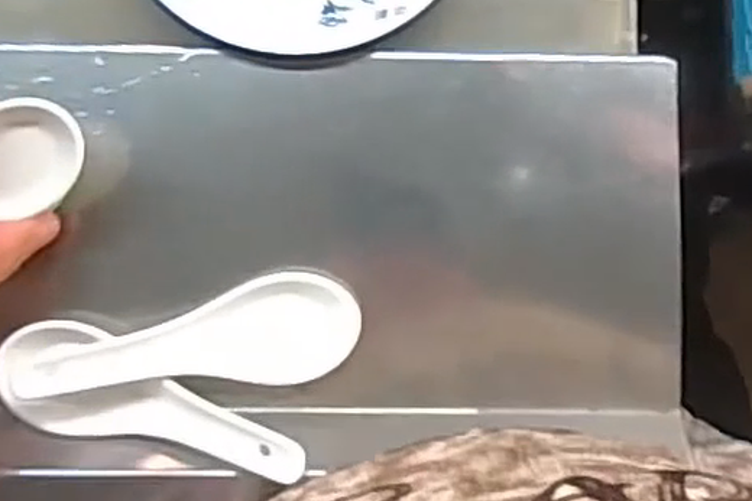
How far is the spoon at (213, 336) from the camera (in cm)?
36.3
